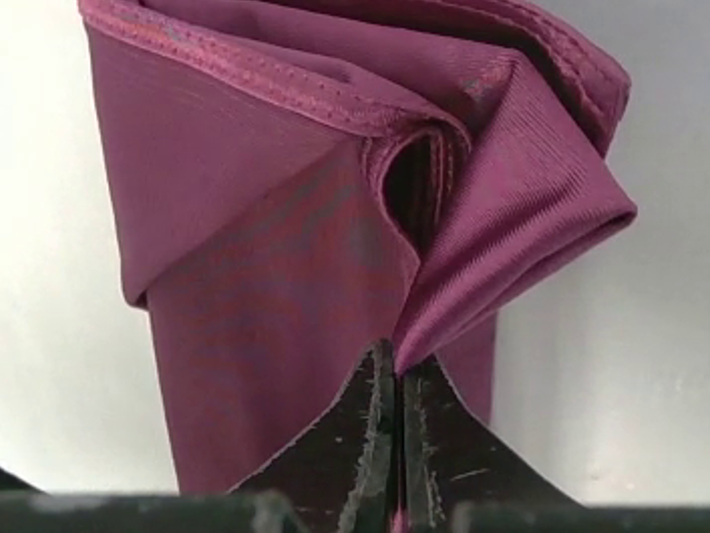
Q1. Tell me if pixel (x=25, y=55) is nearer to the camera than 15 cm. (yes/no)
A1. No

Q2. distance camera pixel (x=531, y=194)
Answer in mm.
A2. About 127 mm

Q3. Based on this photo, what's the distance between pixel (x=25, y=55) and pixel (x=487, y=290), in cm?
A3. About 16.7 cm

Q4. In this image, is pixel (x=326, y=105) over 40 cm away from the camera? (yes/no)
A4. No

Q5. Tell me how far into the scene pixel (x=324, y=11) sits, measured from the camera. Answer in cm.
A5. About 15.9 cm

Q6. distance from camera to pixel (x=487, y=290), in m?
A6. About 0.130 m

